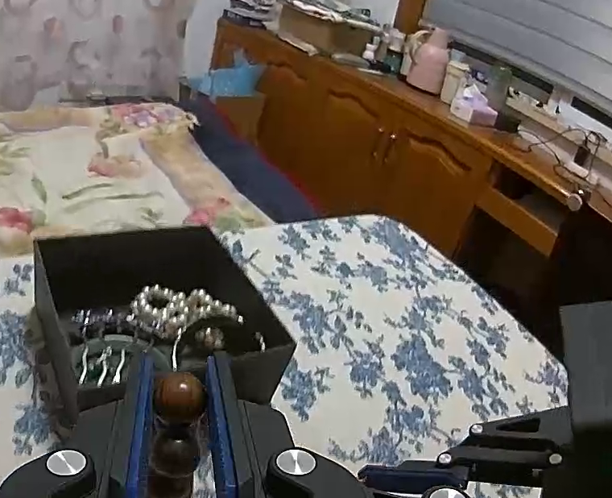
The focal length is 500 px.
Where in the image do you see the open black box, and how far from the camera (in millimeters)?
[166,316], 322 millimeters

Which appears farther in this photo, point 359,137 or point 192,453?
point 359,137

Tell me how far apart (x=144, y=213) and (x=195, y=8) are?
5.160ft

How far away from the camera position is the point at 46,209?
2.890 feet

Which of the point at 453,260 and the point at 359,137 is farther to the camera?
the point at 359,137

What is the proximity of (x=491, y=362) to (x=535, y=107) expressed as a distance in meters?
1.520

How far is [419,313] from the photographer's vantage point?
455 mm

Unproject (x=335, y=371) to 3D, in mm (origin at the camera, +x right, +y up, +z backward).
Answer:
(24, -89, -358)

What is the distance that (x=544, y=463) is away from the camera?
0.221 metres

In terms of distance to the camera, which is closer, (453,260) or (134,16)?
(453,260)

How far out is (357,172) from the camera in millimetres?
1746

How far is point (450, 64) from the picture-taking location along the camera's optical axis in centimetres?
167.8

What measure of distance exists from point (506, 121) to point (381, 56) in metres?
0.592

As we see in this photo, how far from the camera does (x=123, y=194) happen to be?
1015 millimetres

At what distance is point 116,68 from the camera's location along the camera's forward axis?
2.003 metres

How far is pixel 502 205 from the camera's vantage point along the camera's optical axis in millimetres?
1373

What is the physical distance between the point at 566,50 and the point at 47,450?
192.5 centimetres

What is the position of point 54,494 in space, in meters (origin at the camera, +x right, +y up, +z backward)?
(-0.038, -0.040, -0.065)

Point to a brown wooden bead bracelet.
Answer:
(176,440)
